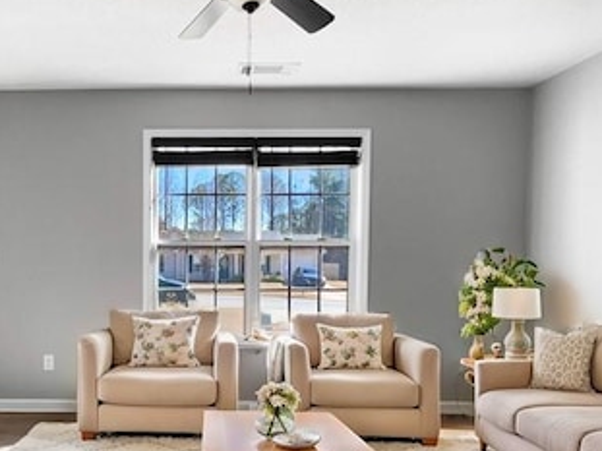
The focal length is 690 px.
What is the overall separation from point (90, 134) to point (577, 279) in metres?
3.81

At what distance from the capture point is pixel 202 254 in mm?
5731

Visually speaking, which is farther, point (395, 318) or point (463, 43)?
point (395, 318)

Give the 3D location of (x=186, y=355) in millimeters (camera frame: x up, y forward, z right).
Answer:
(-937, 4876, -824)

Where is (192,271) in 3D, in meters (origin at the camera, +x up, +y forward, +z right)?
(-0.39, 5.72, -0.91)

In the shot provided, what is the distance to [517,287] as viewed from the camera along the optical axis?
204 inches

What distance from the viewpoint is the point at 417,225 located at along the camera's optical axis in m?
5.86

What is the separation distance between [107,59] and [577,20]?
2.89 m

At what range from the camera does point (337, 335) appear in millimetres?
5043

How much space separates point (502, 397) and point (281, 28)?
254cm

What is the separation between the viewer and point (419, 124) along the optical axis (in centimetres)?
591

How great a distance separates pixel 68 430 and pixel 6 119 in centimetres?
257

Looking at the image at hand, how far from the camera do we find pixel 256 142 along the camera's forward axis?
5722mm

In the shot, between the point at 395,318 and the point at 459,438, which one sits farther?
the point at 395,318

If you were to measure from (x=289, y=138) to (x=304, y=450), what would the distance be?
3153 mm

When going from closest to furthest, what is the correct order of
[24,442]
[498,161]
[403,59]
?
[24,442]
[403,59]
[498,161]

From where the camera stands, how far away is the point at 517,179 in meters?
6.01

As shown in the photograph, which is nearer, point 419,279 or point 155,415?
point 155,415

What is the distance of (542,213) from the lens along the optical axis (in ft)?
19.0

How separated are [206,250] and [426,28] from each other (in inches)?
95.8

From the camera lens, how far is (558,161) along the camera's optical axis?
18.4 feet

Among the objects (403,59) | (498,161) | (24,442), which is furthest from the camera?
(498,161)

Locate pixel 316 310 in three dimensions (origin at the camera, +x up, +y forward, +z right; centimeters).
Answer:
(-72, 587, 11)
